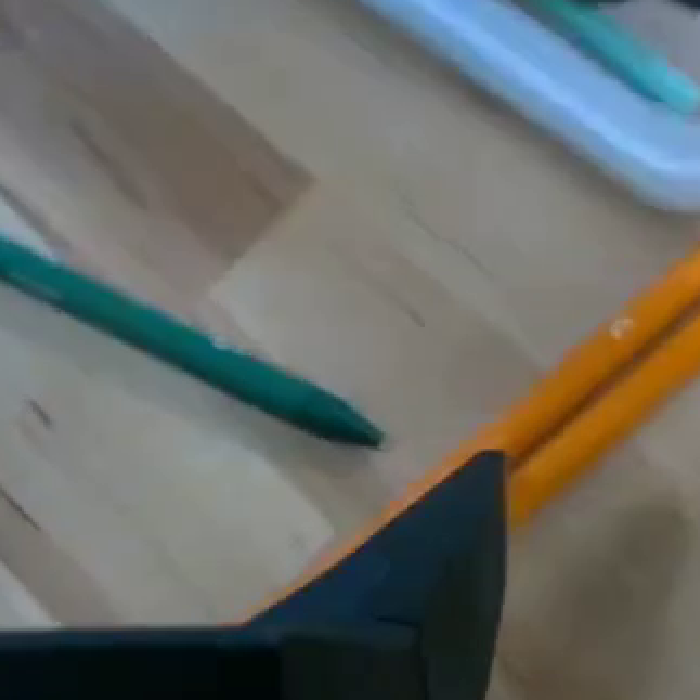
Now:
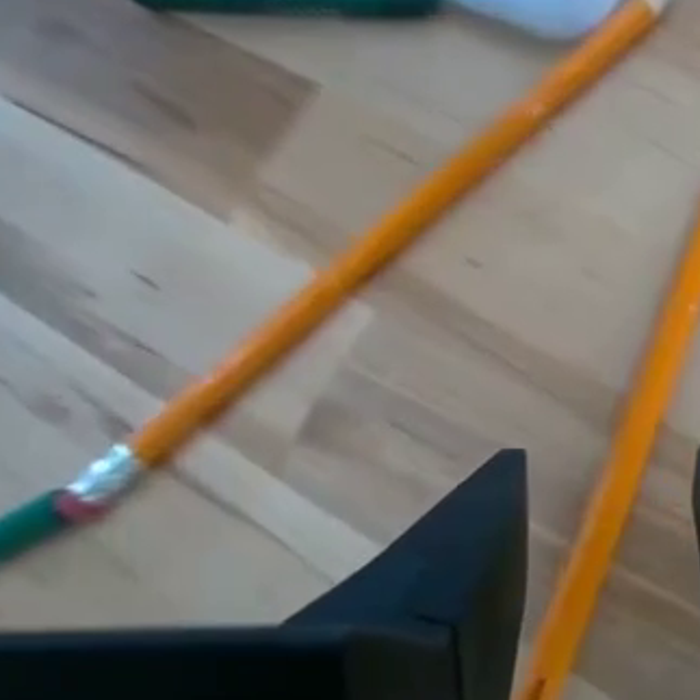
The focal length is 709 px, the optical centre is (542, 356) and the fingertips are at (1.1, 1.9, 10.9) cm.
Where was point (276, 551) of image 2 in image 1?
out of view
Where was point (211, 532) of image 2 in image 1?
out of view
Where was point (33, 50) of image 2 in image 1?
out of view
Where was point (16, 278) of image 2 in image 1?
out of view
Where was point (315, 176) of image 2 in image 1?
[288, 311]
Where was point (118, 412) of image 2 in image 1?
out of view
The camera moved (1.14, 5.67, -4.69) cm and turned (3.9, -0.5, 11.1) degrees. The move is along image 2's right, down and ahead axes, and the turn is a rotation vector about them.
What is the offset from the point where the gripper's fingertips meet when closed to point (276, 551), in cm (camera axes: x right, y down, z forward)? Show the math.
Match in image 1: out of view, so can't triangulate
Depth ~ 15.5 cm
Right of the camera = (x - centre x) * depth / focal length = (276 - 542) * 15.5 / 709 = -5.8 cm
Down from the camera = (y - centre y) * depth / focal length = (551 - 356) * 15.5 / 709 = 4.3 cm
Offset = (right, down, depth) - fingertips = (-5.8, 4.3, 15.5) - (1.1, 1.9, 10.9) = (-6.9, 2.4, 4.6) cm
If I closed now, would that point be between the fingertips? no
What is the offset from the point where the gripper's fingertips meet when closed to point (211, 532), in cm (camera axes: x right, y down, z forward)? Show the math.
Match in image 1: out of view, so can't triangulate
Depth ~ 15.8 cm
Right of the camera = (x - centre x) * depth / focal length = (211 - 542) * 15.8 / 709 = -7.4 cm
Down from the camera = (y - centre y) * depth / focal length = (532 - 356) * 15.8 / 709 = 3.9 cm
Offset = (right, down, depth) - fingertips = (-7.4, 3.9, 15.8) - (1.1, 1.9, 10.9) = (-8.5, 2.0, 4.9) cm
If I closed now, would that point be between the fingertips? no
